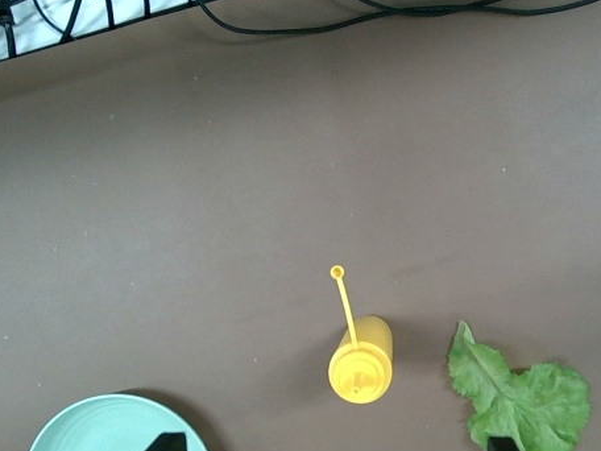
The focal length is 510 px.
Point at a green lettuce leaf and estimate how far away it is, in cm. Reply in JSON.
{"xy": [539, 408], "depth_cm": 50.4}
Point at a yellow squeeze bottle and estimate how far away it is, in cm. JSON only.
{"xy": [361, 361], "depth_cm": 36.8}
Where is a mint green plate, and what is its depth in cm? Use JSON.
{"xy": [86, 447], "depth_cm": 52.8}
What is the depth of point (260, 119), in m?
0.516
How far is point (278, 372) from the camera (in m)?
0.524
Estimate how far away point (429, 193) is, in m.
0.511
